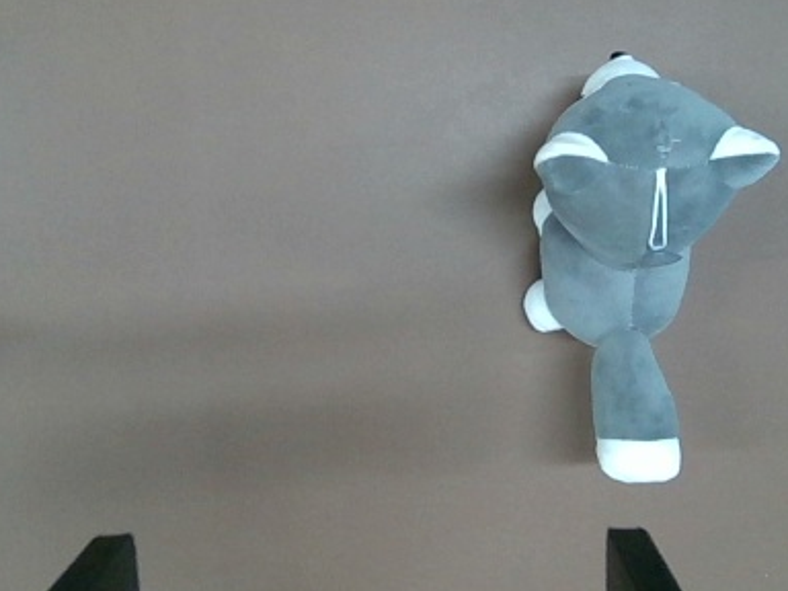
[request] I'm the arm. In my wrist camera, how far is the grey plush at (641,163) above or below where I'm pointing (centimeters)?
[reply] 7.7 centimetres up
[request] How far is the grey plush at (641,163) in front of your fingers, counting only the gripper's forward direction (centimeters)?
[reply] 29.3 centimetres
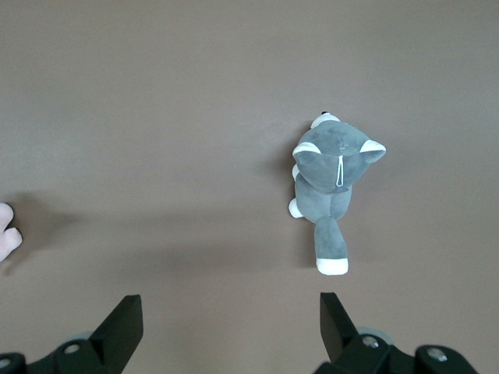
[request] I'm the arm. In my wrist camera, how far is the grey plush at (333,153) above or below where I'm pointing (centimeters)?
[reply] 7.7 centimetres up
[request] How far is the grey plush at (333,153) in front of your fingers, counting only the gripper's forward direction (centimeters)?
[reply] 29.3 centimetres
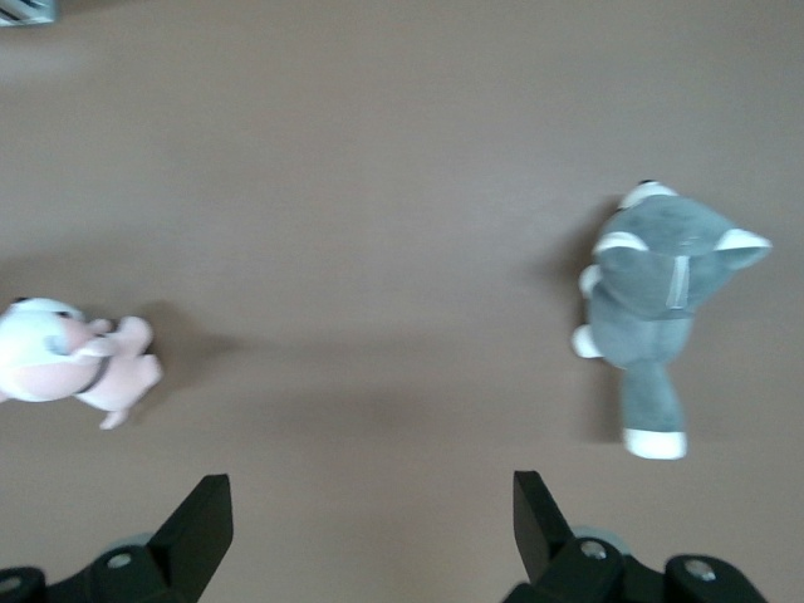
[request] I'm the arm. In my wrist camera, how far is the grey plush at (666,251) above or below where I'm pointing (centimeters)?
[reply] 7.4 centimetres up
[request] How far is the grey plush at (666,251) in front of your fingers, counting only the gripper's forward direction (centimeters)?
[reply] 26.4 centimetres
